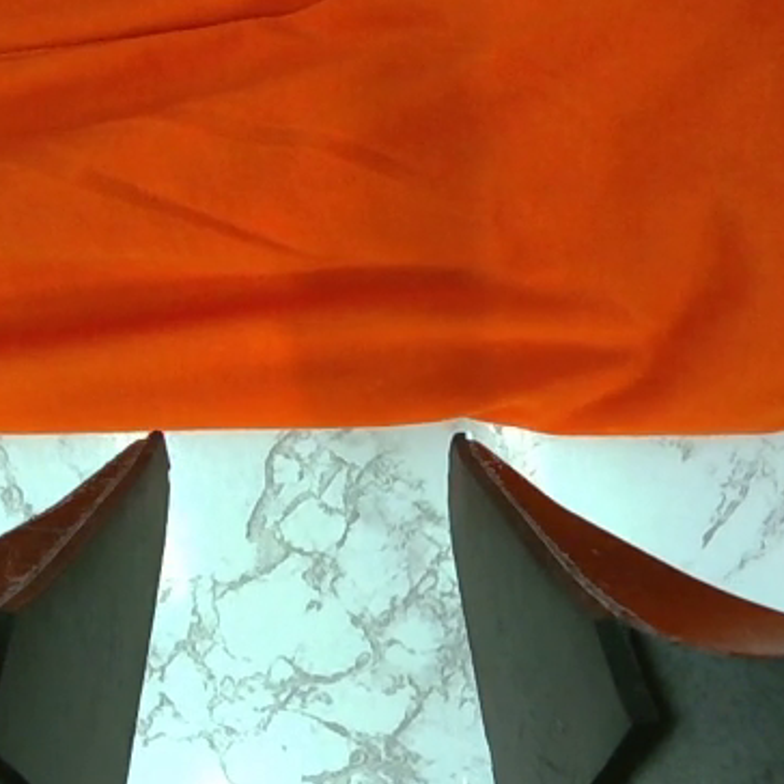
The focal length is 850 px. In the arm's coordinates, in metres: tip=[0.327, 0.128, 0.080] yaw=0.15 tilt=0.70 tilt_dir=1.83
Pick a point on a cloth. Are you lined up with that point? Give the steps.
Cloth: pixel (42, 126)
Going straight down, the gripper lands at: (330, 387)
Offset right in the image ≈ -0.066 m
Offset up in the image ≈ 0.063 m
Image right, in the arm's axes = (cos(yaw), sin(yaw)) = (cos(0.15), sin(0.15)) = (0.989, 0.149)
Image up, in the arm's axes = (-sin(yaw), cos(yaw)) = (-0.149, 0.989)
Move = offset right × image right + offset up × image up = -0.066 × (0.989, 0.149) + 0.063 × (-0.149, 0.989) = (-0.075, 0.052) m
Goal = tip + move = (0.327, 0.128) + (-0.075, 0.052) = (0.252, 0.180) m
Length of the move = √((-0.075)² + 0.052²) = 0.091 m
Lined up (within 0.02 m)? 0.091 ≥ 0.02, so no
